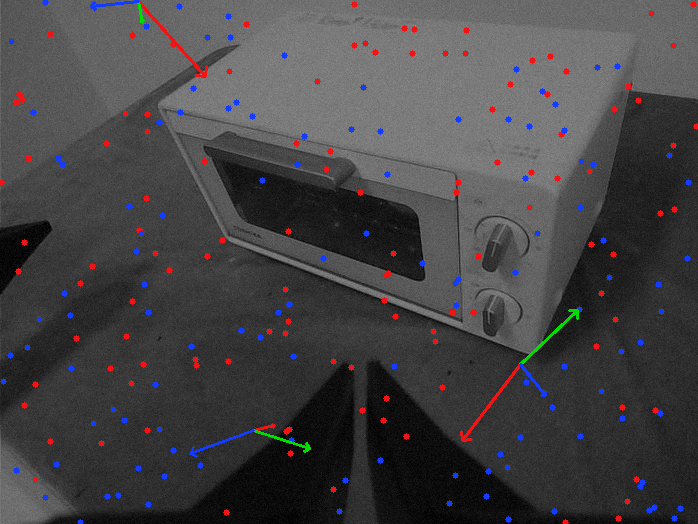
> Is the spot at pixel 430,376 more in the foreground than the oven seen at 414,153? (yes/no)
no
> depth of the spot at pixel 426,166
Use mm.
324
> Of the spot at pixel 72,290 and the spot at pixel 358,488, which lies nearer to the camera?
spot at pixel 358,488
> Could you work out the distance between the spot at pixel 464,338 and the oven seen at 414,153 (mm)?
205
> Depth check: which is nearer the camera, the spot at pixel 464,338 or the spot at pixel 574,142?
spot at pixel 574,142
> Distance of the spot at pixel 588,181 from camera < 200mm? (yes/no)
no
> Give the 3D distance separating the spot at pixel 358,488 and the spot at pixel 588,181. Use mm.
289
